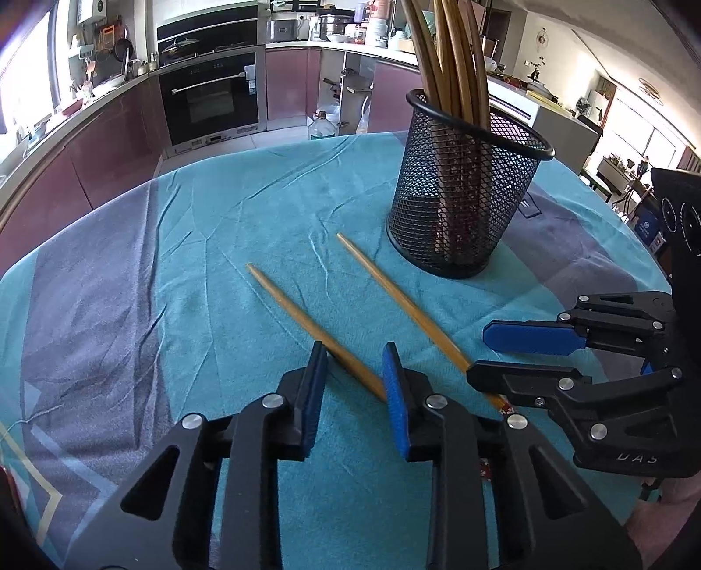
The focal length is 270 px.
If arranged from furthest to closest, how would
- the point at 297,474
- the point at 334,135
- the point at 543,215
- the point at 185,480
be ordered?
the point at 334,135 > the point at 543,215 > the point at 297,474 > the point at 185,480

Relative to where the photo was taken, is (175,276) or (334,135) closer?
(175,276)

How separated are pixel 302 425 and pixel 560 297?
0.667 ft

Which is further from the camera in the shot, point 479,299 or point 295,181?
point 295,181

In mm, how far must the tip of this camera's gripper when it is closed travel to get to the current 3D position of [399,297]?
44

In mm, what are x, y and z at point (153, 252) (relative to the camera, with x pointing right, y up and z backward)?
(-143, 22, -154)

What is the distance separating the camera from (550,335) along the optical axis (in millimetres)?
112

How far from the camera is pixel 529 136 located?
126 millimetres

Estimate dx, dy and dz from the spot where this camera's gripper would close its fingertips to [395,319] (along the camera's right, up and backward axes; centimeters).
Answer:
(2.3, 1.5, -1.4)

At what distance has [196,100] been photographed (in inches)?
55.99

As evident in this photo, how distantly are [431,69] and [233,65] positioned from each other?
6.944ft

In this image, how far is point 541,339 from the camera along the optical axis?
0.12 metres

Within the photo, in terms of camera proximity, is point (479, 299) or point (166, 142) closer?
point (479, 299)

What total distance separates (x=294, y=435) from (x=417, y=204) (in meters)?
0.13

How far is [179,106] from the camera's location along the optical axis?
138.3cm

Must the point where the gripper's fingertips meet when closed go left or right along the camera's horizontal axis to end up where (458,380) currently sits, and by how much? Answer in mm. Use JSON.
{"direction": "right", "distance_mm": 54}

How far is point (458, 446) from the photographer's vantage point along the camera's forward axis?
57 millimetres

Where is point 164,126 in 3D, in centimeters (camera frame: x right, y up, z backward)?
(-144.4, 119.6, -141.9)

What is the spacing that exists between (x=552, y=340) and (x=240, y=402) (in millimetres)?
159

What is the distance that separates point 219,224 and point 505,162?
0.18 m

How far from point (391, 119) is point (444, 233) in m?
1.14

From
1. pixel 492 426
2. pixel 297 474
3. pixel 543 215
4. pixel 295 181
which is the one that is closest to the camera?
pixel 492 426

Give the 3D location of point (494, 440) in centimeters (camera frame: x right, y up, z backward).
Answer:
(4.2, -4.6, -6.2)

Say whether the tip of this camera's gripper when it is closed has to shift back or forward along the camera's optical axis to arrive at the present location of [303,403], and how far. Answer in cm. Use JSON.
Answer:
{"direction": "back", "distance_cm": 5.3}

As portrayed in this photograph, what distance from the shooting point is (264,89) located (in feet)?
5.34

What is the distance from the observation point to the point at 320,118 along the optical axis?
4.676 feet

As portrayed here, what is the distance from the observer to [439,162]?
120 mm
